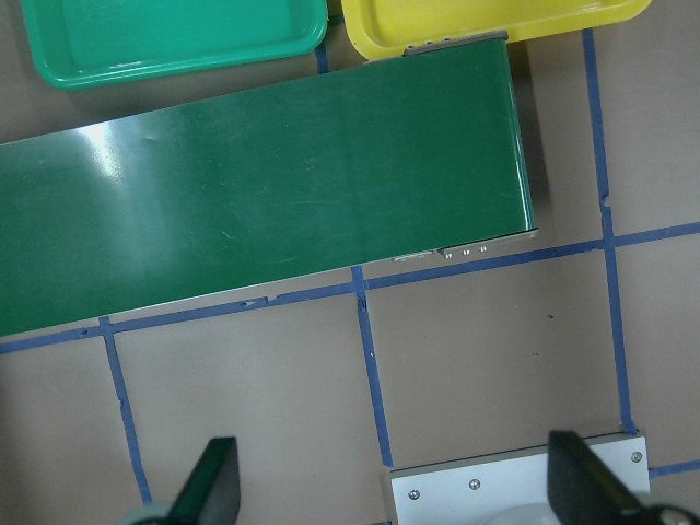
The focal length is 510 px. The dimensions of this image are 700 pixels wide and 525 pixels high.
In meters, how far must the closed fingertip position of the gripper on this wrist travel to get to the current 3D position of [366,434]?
0.358

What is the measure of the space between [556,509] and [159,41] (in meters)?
0.465

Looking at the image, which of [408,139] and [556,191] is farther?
[556,191]

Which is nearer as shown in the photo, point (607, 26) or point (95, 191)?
point (95, 191)

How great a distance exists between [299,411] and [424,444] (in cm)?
12.8

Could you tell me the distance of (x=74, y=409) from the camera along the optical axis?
0.495m

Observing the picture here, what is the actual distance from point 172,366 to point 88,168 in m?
0.199

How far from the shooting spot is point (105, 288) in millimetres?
406

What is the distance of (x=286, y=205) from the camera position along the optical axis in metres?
0.399

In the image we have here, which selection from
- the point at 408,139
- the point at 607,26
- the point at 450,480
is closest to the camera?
the point at 408,139

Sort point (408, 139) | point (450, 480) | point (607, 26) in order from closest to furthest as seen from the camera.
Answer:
point (408, 139)
point (607, 26)
point (450, 480)

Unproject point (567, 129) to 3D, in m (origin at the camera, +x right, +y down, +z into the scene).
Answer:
(0.194, -0.120, 0.460)

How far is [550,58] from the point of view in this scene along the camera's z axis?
1.481 ft

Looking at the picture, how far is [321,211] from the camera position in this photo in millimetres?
399

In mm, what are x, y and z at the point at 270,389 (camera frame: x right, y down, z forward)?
(-79, 123, 493)

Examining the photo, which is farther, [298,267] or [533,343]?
[533,343]

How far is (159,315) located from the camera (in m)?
0.482

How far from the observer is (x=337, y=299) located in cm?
48.1

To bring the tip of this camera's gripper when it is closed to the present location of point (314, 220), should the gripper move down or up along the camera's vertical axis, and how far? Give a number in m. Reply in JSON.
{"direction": "up", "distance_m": 0.091}

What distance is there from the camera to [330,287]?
0.479 metres

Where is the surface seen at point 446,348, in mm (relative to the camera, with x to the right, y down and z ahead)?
(91, 82, 488)

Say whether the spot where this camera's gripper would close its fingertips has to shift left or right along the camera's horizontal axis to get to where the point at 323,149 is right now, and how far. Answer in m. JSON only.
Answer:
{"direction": "left", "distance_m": 0.034}

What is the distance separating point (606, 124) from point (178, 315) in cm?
43.2

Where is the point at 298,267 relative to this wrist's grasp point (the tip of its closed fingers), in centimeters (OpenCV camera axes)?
(-5.5, -5.4, 24.3)

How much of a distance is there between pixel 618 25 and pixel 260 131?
32.9cm

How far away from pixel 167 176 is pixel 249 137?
0.234 ft

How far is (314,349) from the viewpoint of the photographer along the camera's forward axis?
48.8 cm
